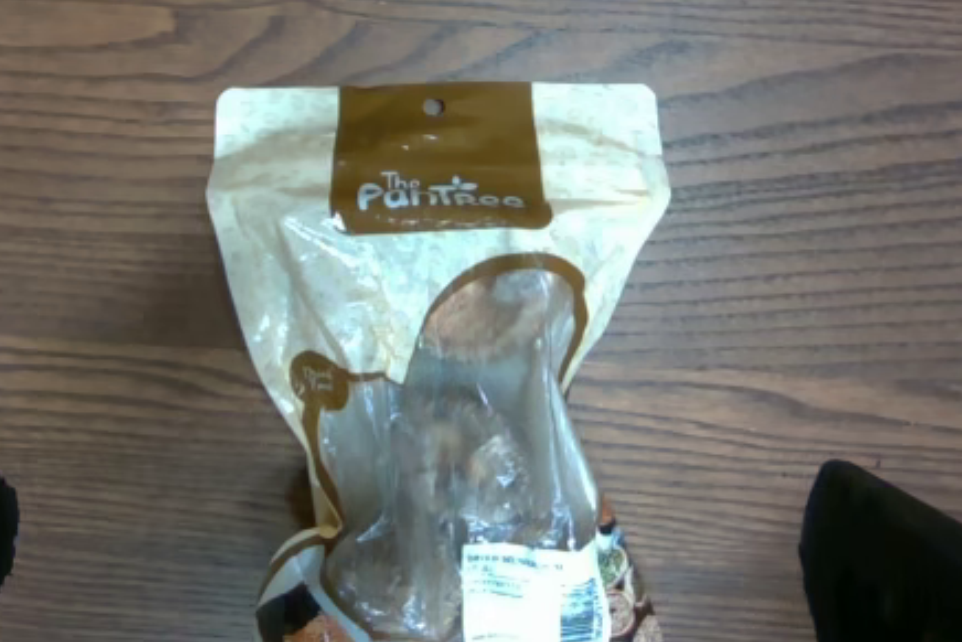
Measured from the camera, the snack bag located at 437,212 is 227 millimetres away.
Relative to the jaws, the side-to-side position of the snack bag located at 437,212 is 15 millimetres right.
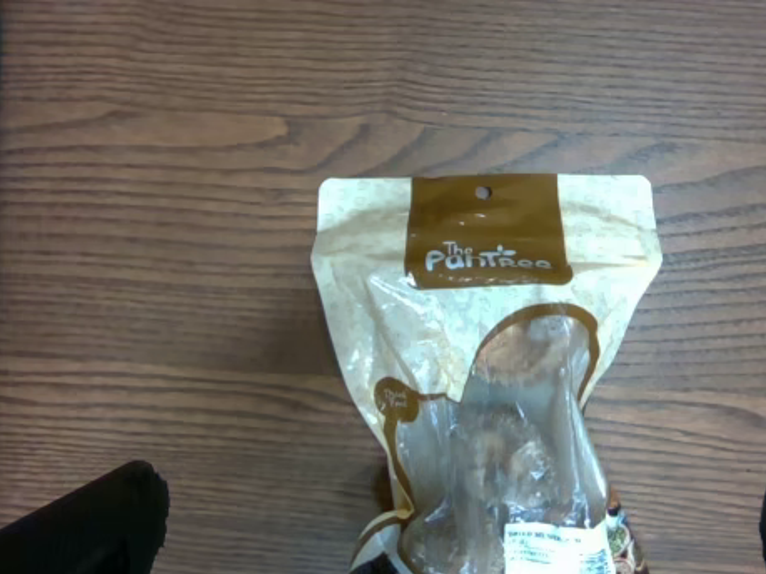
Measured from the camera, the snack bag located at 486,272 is 227 millimetres away.
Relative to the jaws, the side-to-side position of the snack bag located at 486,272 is 15 millimetres right.
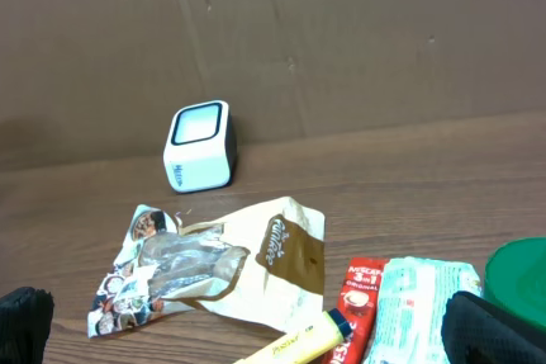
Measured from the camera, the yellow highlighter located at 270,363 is 273 millimetres away.
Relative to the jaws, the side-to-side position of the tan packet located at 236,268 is 12 millimetres left.
